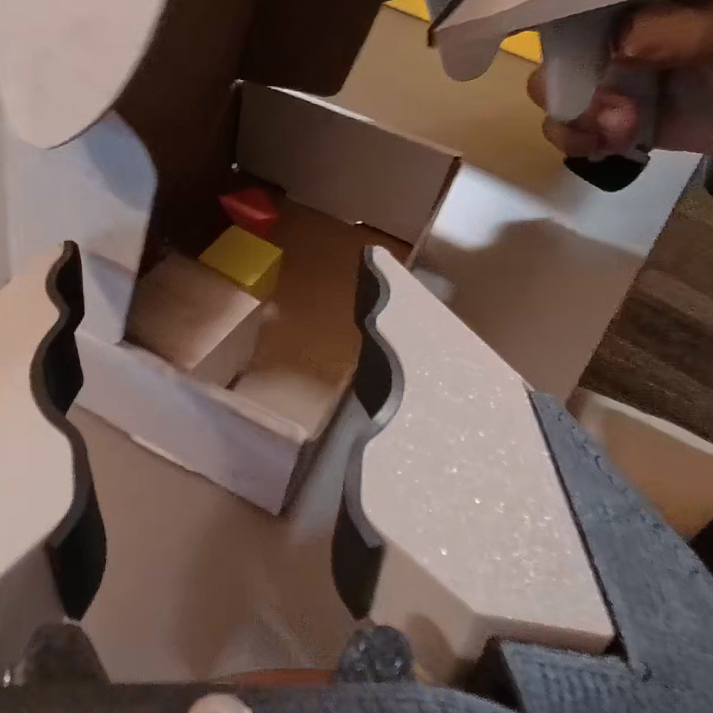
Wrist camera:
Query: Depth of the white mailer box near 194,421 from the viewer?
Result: 0.187 meters.
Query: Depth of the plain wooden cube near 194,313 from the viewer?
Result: 0.201 meters.
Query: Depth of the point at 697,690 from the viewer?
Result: 0.067 meters.
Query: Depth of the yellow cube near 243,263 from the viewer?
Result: 0.238 meters.
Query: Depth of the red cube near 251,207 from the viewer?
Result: 0.259 meters.
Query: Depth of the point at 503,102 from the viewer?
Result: 0.398 meters.
